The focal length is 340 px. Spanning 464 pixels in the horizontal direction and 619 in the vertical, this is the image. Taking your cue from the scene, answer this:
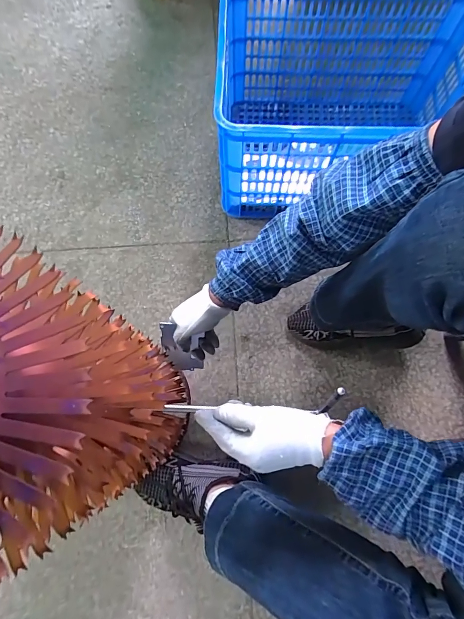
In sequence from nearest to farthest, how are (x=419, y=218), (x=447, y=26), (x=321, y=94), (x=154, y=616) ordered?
1. (x=419, y=218)
2. (x=154, y=616)
3. (x=447, y=26)
4. (x=321, y=94)

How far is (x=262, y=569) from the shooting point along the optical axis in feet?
1.267

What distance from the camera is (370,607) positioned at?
0.968ft

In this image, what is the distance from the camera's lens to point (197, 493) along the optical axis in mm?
525

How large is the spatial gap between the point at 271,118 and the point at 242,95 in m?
0.089

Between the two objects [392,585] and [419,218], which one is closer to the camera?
[419,218]

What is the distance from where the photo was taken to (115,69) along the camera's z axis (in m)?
0.894

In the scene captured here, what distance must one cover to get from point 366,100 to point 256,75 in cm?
27.8

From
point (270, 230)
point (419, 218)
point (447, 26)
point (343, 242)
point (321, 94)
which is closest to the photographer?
point (419, 218)

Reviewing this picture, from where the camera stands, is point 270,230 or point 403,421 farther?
point 403,421

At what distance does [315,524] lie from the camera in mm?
405

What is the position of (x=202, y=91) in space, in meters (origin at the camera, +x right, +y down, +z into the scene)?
(-0.079, -0.570, 0.886)

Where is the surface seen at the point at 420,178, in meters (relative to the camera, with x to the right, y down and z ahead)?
(0.172, -0.119, 0.312)

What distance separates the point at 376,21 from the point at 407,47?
3.68 inches

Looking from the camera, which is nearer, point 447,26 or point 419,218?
point 419,218

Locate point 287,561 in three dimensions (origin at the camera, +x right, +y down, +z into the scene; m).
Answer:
(0.061, 0.281, 0.375)

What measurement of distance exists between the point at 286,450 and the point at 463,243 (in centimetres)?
23.8

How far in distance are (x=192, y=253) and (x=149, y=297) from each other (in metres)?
0.136

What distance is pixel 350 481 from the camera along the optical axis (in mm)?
313

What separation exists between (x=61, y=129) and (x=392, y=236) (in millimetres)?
867

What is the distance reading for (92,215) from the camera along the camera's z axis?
2.530 feet

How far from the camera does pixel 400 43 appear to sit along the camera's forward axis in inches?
28.19

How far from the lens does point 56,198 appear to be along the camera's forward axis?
2.586 ft
